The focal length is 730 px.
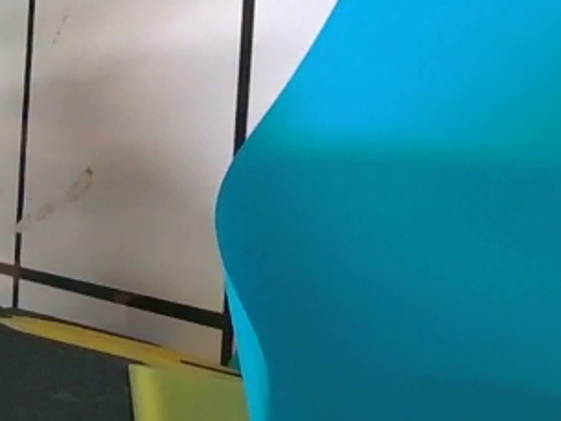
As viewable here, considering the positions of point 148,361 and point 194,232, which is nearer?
point 148,361

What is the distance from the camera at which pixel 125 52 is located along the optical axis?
0.664 ft

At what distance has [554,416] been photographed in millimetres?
120

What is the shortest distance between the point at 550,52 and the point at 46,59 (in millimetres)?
163

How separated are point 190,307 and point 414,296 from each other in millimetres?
66

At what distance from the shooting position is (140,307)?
7.69 inches

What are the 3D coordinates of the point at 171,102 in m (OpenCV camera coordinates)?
(-0.028, -0.028, 0.189)

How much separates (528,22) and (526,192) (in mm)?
29

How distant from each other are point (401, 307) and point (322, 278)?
2.1 centimetres

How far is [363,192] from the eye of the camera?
0.149 m

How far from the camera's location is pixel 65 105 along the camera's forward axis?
0.729ft

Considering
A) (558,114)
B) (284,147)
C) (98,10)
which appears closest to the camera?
(558,114)

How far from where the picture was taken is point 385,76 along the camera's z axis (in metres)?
0.146

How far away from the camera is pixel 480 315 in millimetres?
129

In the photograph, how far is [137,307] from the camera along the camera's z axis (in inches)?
7.73

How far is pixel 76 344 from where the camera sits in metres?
0.132

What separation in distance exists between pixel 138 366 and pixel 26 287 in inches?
4.63

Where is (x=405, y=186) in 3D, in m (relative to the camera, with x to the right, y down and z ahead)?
(0.024, -0.005, 0.142)

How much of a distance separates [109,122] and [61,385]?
9.7 centimetres

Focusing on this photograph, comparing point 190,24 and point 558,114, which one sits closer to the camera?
point 558,114

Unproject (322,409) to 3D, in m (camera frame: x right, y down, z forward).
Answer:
(0.009, 0.041, 0.151)

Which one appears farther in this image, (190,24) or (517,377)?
(190,24)

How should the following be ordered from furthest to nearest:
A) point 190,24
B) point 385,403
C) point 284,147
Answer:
point 190,24 > point 284,147 > point 385,403
